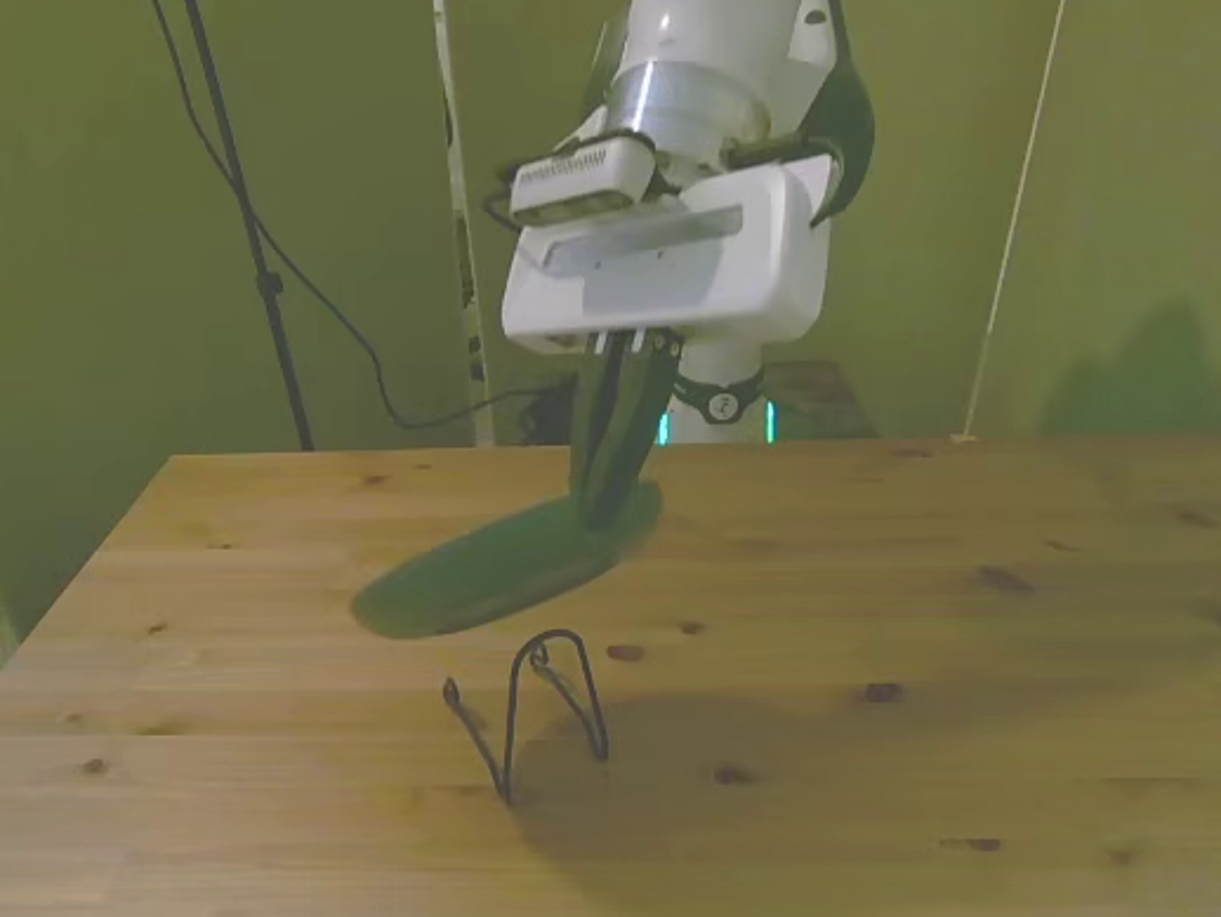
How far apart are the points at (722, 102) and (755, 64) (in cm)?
3.2
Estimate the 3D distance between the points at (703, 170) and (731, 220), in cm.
3.7
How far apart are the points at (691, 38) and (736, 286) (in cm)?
13.8
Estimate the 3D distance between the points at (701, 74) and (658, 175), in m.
0.050
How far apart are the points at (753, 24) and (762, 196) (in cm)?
11.0
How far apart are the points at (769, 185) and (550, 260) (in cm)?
14.6
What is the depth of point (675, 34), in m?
0.450
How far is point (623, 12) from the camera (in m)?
0.511
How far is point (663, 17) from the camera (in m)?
0.456
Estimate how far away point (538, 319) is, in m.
0.507
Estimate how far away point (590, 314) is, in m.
0.476
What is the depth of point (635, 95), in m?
0.450
